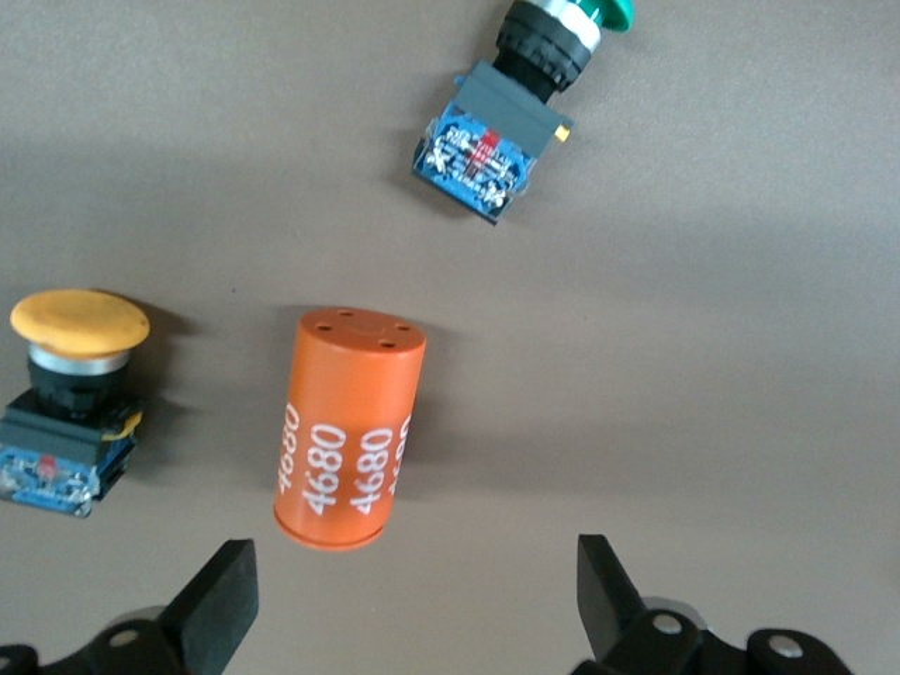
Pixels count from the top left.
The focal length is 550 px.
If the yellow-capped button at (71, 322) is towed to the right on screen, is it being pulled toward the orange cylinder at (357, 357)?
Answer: Yes.
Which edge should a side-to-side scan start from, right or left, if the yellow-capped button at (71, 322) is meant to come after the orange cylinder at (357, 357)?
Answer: Right.
